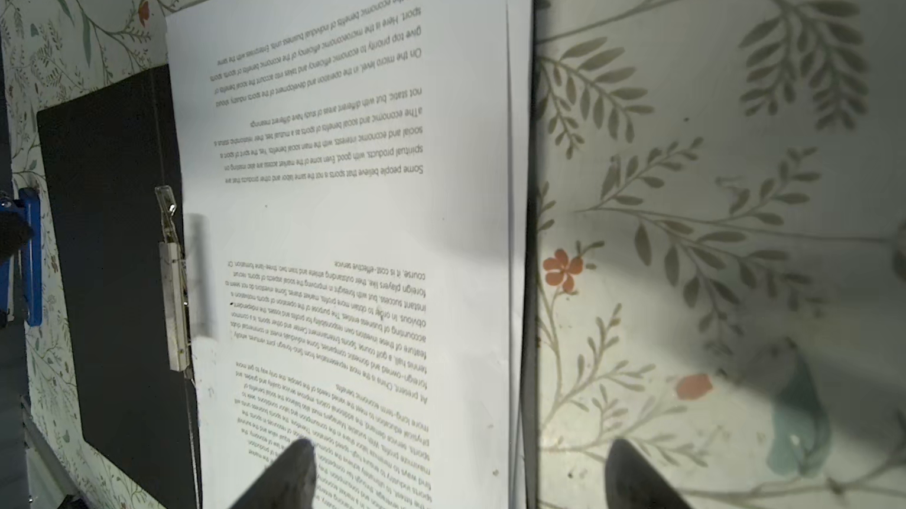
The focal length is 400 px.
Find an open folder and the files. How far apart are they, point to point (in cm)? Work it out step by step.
Open folder: at (111, 258), depth ≈ 32.2 cm
Files: at (356, 210), depth ≈ 16.9 cm
Difference across the image ≈ 24.0 cm
Depth difference = 32.2 - 16.9 = 15.3 cm
Distance = sqrt(difference across the image^2 + depth difference^2) = sqrt(24.0^2 + 15.3^2) = 28.5 cm
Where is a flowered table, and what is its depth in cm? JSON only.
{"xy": [775, 198], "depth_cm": 10.0}
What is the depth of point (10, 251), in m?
0.215
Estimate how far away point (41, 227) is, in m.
0.419
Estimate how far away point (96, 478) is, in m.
0.409
